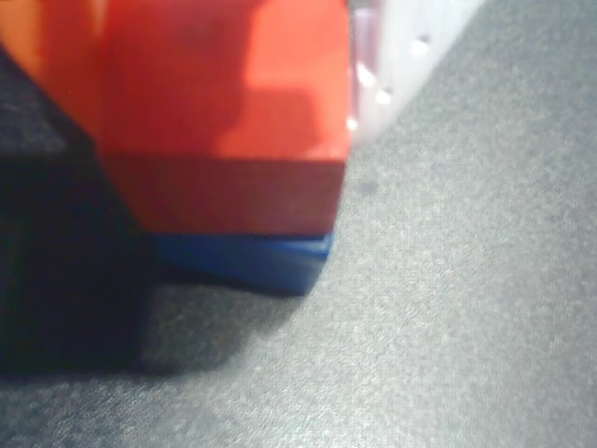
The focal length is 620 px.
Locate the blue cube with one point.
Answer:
(251, 261)

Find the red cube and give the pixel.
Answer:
(223, 111)

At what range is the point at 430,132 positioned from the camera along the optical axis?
0.303 feet

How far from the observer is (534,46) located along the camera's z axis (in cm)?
9.8
